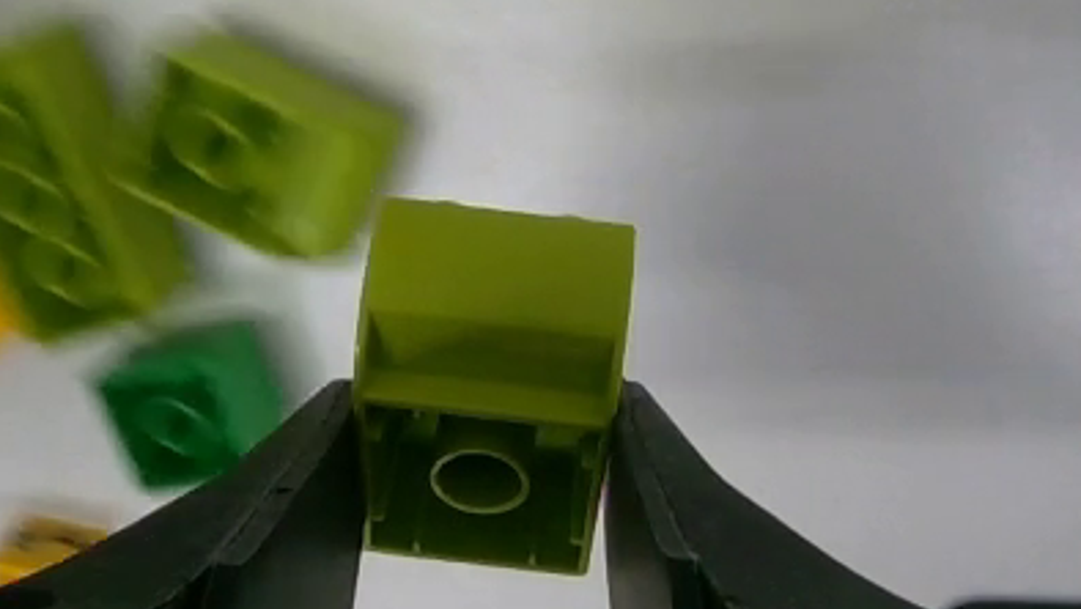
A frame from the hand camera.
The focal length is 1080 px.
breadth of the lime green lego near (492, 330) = 3 cm.
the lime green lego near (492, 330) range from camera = 12 cm.
